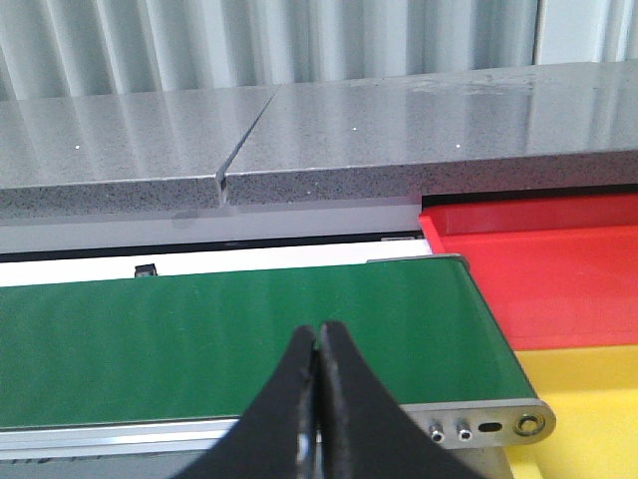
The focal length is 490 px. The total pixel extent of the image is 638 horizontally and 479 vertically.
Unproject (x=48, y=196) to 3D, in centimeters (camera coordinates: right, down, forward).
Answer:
(-29.5, -3.5, 54.5)

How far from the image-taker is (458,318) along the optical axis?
1.034ft

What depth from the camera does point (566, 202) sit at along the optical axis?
539 millimetres

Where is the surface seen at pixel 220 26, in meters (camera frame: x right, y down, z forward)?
(-0.200, -0.424, 1.040)

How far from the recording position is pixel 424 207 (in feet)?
1.811

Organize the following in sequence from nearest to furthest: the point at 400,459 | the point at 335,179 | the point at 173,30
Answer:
the point at 400,459 < the point at 335,179 < the point at 173,30

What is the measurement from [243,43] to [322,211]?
2.203 ft

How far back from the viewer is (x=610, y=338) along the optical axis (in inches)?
13.36

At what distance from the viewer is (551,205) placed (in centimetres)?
54.1

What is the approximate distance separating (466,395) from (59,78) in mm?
1179

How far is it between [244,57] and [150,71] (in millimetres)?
219

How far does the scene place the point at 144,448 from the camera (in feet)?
0.851

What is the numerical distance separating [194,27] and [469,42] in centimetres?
58.0

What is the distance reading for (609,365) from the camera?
335 millimetres

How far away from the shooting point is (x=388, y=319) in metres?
0.320

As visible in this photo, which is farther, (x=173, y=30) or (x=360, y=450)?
(x=173, y=30)

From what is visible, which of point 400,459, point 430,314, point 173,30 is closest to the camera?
point 400,459

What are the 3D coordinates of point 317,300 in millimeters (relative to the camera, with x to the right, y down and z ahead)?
(1, 51, 344)

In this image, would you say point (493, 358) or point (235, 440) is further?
point (493, 358)

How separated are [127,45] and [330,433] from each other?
1168 millimetres

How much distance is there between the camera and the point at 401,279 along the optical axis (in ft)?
1.185

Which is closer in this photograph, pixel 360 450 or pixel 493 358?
pixel 360 450

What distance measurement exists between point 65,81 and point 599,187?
1.089 meters
